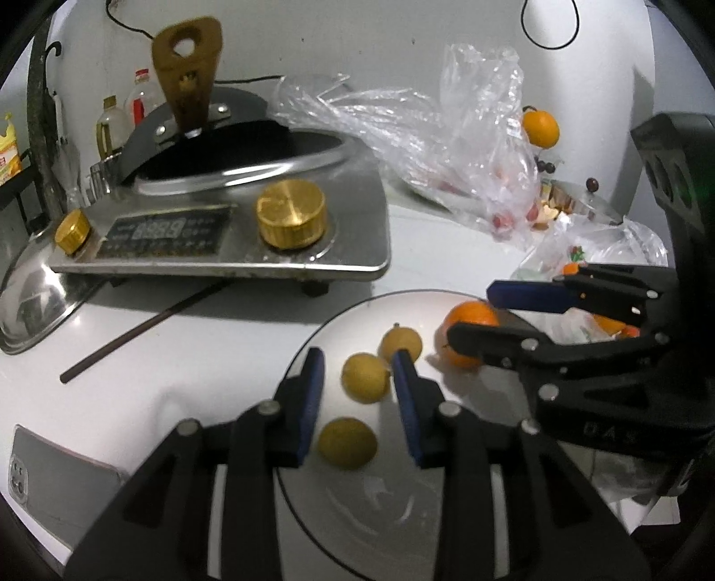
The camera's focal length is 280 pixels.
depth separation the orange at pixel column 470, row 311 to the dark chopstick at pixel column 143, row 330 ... 25 mm.
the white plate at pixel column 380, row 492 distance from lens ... 102 mm.
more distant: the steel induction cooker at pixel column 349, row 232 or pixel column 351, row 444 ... The steel induction cooker at pixel column 349, row 232.
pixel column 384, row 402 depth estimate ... 138 mm.
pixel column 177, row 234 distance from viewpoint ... 154 mm.
